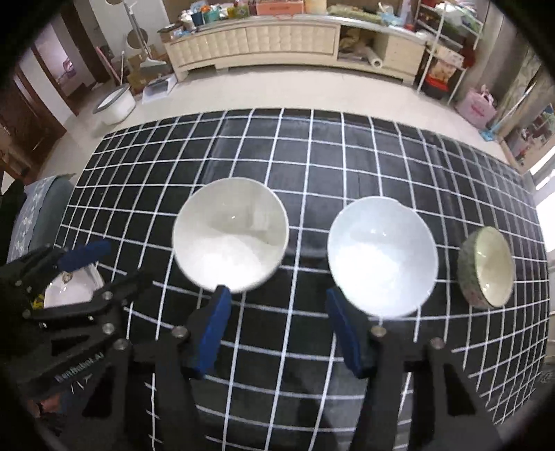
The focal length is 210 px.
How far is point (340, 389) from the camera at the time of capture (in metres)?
0.177

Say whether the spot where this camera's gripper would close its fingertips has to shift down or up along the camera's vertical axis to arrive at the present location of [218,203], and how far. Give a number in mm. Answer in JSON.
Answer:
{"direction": "up", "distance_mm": 71}

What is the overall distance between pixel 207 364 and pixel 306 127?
1.070 ft

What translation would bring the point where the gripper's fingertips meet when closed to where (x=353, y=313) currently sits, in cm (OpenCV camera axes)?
(3.3, -0.1, -4.0)

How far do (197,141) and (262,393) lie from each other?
36.5cm

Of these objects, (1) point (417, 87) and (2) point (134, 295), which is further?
(1) point (417, 87)

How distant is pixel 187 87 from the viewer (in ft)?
3.626

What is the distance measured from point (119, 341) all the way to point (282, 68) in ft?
5.113

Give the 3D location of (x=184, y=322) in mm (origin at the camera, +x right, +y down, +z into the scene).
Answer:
(-108, 100, 213)

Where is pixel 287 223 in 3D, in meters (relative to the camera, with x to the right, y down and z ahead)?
(0.008, -0.010, 0.181)

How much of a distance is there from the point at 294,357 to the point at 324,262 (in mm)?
108

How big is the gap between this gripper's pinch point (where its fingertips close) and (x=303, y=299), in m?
0.095

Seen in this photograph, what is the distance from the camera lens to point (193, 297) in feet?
0.731

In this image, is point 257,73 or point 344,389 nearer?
point 344,389

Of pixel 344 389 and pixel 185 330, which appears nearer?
pixel 185 330

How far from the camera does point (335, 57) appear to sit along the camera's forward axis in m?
0.969

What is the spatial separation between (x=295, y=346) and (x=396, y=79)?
1.710 m

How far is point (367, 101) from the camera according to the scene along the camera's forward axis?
0.933 m

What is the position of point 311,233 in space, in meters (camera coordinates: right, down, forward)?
(0.038, -0.002, 0.240)

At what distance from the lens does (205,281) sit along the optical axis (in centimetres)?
18.0

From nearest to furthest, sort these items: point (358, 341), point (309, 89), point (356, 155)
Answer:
point (358, 341) → point (356, 155) → point (309, 89)

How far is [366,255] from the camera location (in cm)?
21.6

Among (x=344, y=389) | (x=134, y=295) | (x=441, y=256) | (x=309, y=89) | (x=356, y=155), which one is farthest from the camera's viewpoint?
(x=309, y=89)

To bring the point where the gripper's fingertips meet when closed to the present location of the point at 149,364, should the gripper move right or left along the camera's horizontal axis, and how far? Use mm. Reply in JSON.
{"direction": "left", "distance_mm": 50}

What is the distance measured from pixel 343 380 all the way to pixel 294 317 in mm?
92

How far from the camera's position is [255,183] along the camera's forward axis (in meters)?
0.200

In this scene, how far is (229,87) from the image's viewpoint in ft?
3.414
